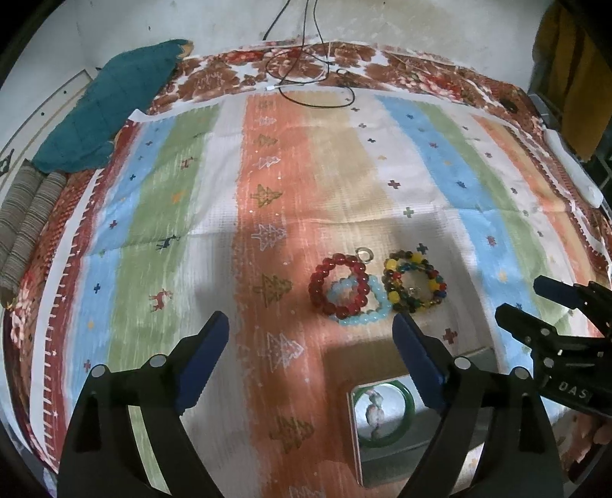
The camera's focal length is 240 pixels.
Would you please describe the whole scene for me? A striped, patterned cloth is spread over a surface, with several beaded bracelets and a small ring lying on it near an open metal container that holds a green ring-shaped item. Dark gripper fingers reach in from the bottom and the right side. Around the edges there are floral fabric, a teal cushion and a dark cable against a pale wall.
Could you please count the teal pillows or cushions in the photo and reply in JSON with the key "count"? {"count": 1}
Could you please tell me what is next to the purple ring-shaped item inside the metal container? The ring-shaped item in the metal container is actually green, and a small pale beaded item lies within it.
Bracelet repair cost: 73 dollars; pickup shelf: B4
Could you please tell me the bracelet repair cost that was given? The bracelet repair cost is 73 dollars.
How far are the open metal tin at x=354, y=433 and point x=316, y=165 from each other? In inches, please. Reply in plain English. approx 13.5 inches
